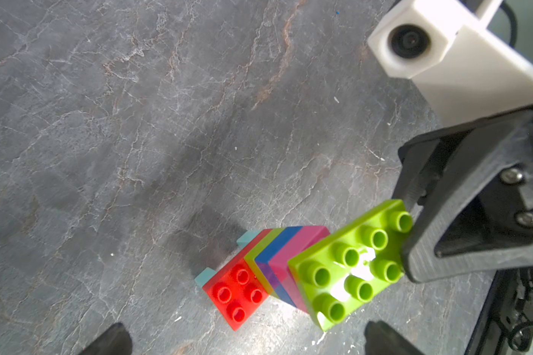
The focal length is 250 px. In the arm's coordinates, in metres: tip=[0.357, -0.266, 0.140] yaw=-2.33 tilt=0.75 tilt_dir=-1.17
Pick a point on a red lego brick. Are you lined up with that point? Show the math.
Red lego brick: pixel (235, 291)
Going straight down, the gripper lands at: (206, 294)
Offset right in the image: about 0.019 m
Offset up in the image: about 0.002 m
Image right, in the arm's axes = (cos(yaw), sin(yaw)) = (cos(-2.33), sin(-2.33)) = (-0.688, -0.725)
Image up, in the arm's axes = (-sin(yaw), cos(yaw)) = (0.725, -0.688)
Move = offset right * image right + offset up * image up = 0.019 * (-0.688, -0.725) + 0.002 * (0.725, -0.688) = (-0.012, -0.015) m
New position = tip + move = (0.357, -0.266) + (-0.012, -0.015) = (0.345, -0.281) m
Distance to move = sqrt((-0.012)^2 + (-0.015)^2) = 0.019 m
Lined up (within 0.02 m)? 0.019 < 0.02, so yes
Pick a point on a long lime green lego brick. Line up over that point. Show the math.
Long lime green lego brick: pixel (349, 263)
Going straight down, the gripper lands at: (206, 294)
Offset right in the image: about 0.049 m
Offset up in the image: about 0.023 m
Image right, in the arm's axes = (cos(yaw), sin(yaw)) = (cos(-2.33), sin(-2.33)) = (-0.688, -0.725)
Image up, in the arm's axes = (-sin(yaw), cos(yaw)) = (0.725, -0.688)
Move = offset right * image right + offset up * image up = 0.049 * (-0.688, -0.725) + 0.023 * (0.725, -0.688) = (-0.017, -0.051) m
New position = tip + move = (0.357, -0.266) + (-0.017, -0.051) = (0.340, -0.317) m
Distance to move = sqrt((-0.017)^2 + (-0.051)^2) = 0.054 m
Lined up already (within 0.02 m)? 0.054 >= 0.02, so no
